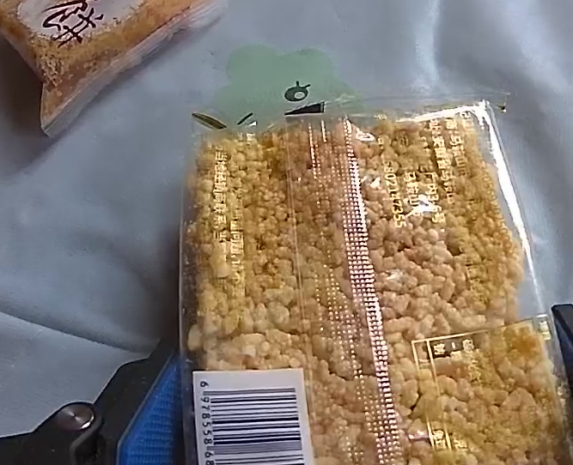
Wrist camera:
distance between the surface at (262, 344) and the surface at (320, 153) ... 4.4 cm
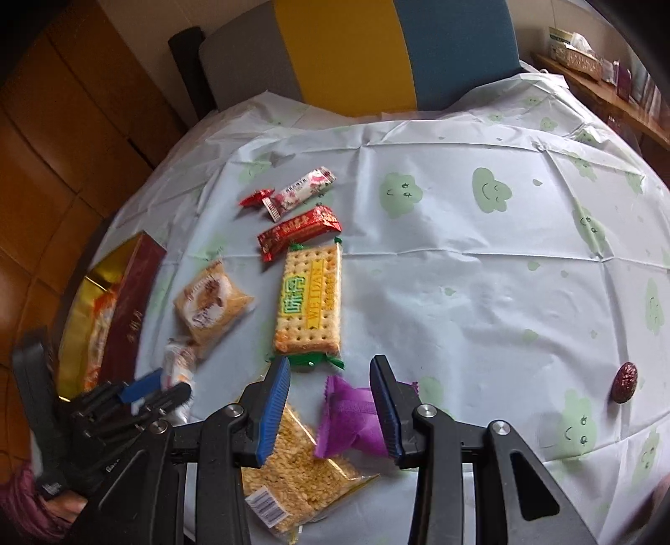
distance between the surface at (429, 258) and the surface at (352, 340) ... 9.0 cm
